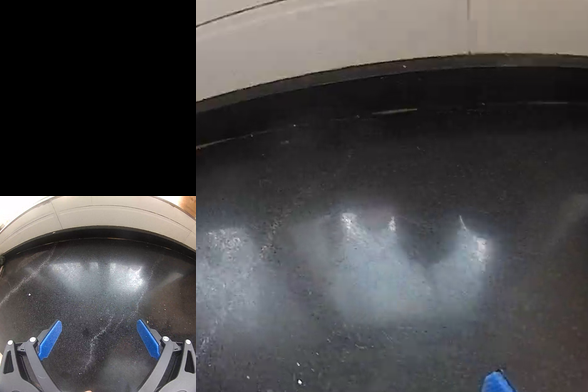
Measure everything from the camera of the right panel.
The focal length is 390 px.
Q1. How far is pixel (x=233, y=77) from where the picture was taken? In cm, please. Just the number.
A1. 35.1

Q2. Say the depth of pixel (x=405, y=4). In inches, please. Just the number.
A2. 12.9

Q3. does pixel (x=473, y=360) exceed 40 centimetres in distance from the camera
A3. Nope

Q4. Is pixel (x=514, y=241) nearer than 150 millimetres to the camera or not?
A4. Nope

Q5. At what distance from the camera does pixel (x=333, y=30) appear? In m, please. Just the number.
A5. 0.337

